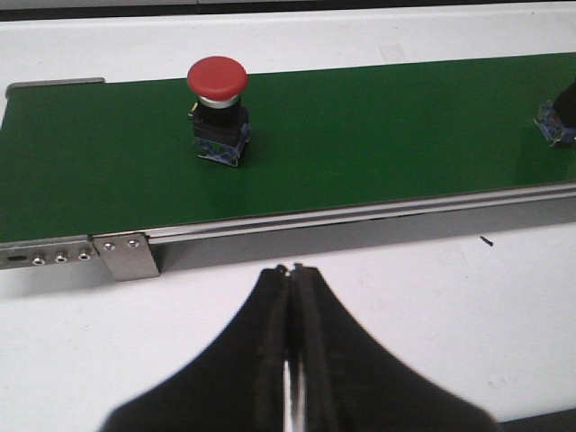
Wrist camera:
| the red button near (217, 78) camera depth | 291 mm. |
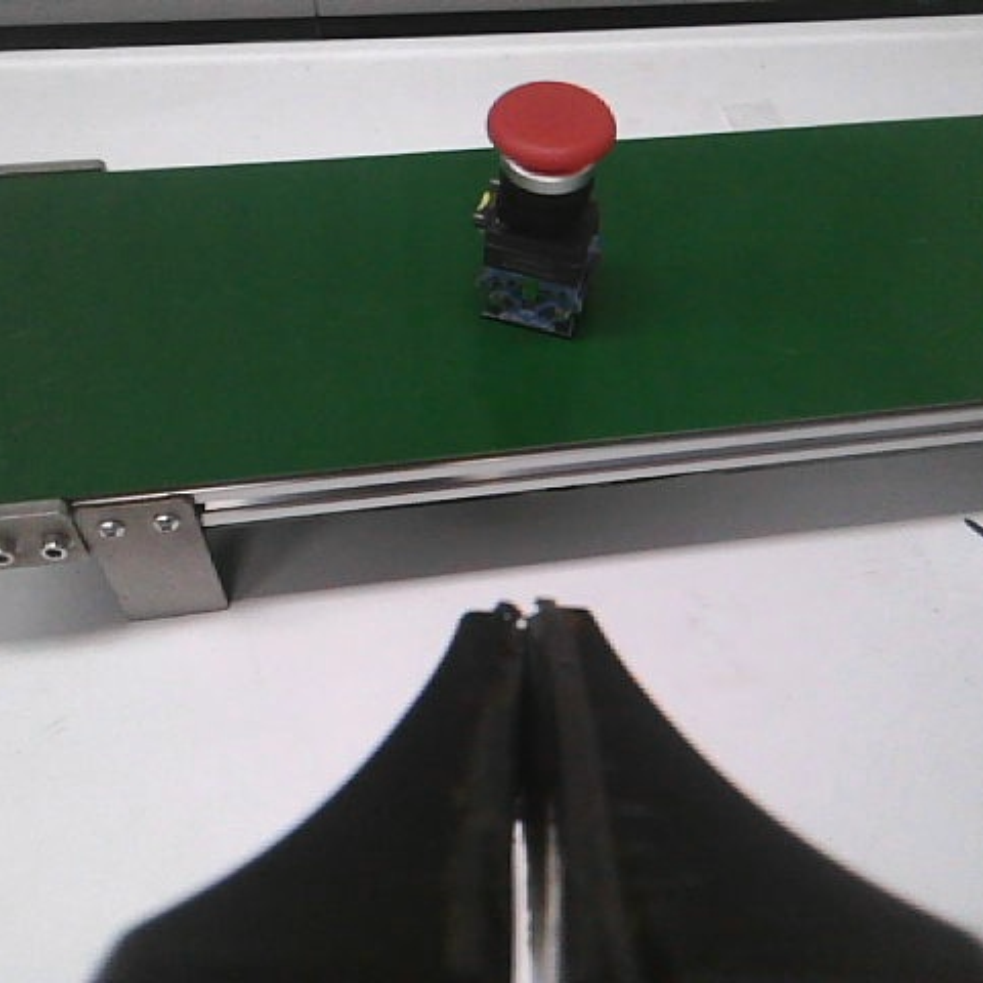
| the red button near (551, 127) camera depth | 292 mm. |
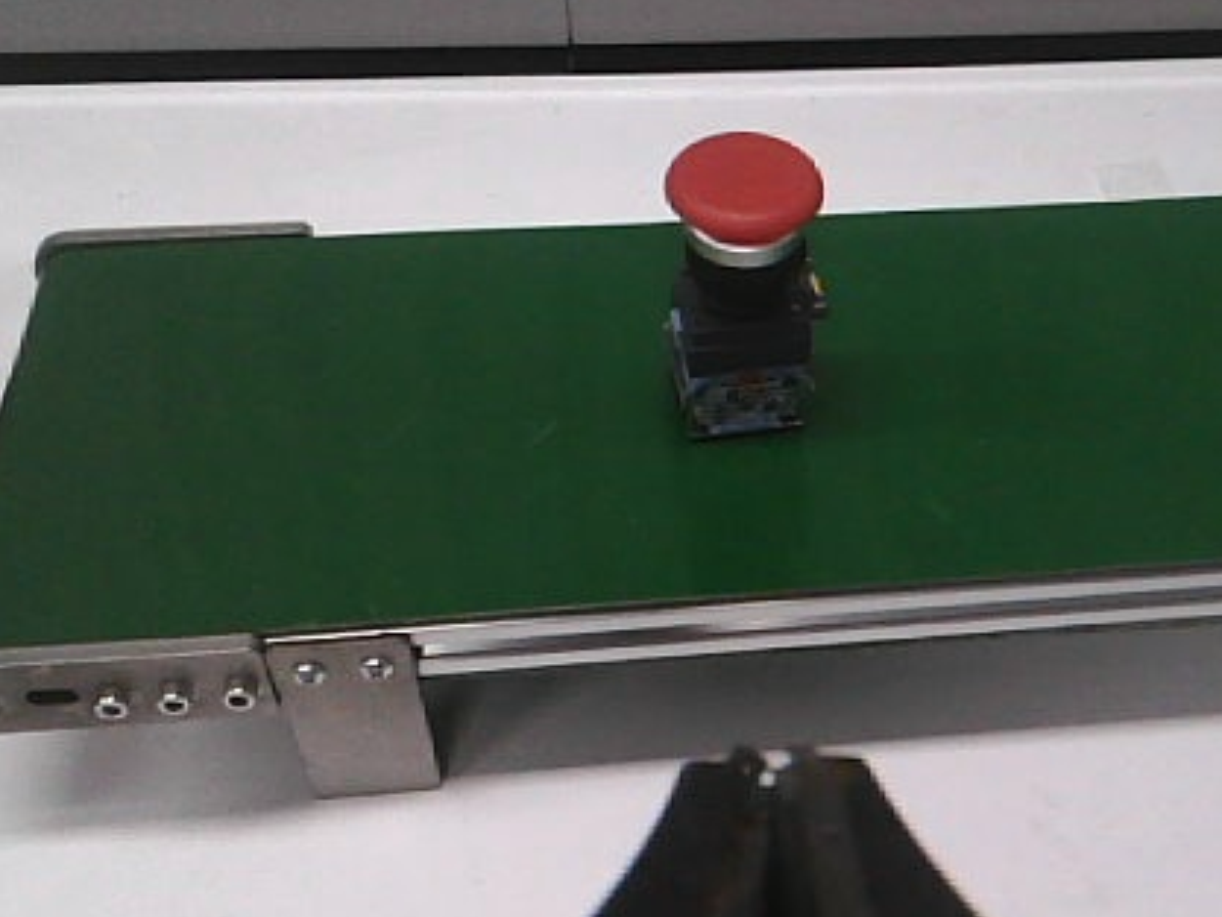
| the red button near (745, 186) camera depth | 348 mm. |
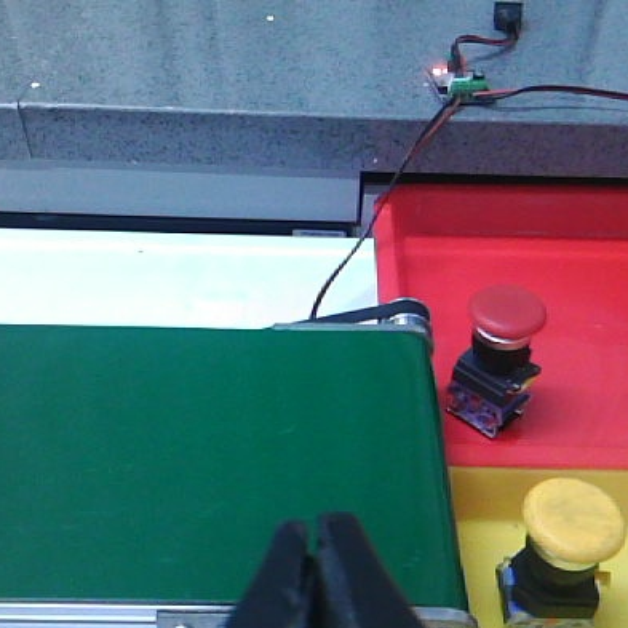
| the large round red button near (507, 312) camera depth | 383 mm. |
